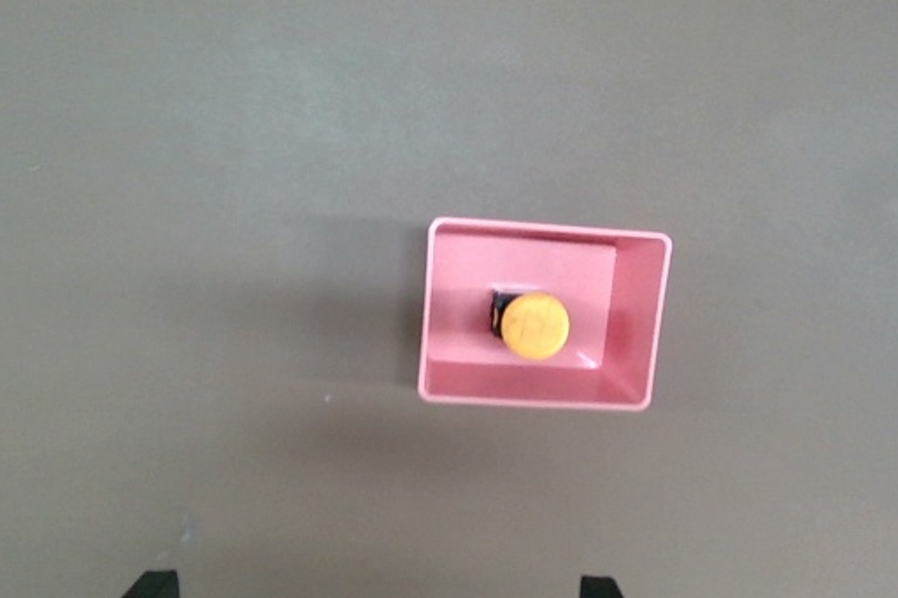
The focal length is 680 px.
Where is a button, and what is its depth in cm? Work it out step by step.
Pixel: (534, 327)
Endpoints: (500, 326), (569, 326)
Size in pixels = 569 - 500 = 69 px
True size ≈ 3.9 cm
Depth = focal length * true size / size in pixels = 680 * 3.9 / 69 = 38.4 cm
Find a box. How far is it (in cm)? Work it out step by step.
Pixel: (541, 395)
Endpoints: (426, 308), (660, 324)
Size in pixels = sqrt((660 - 426)^2 + (324 - 308)^2) = 235 px
True size ≈ 15.4 cm
Depth = focal length * true size / size in pixels = 680 * 15.4 / 235 = 44.6 cm
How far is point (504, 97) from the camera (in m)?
0.442
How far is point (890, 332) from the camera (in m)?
0.500
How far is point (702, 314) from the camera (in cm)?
48.5
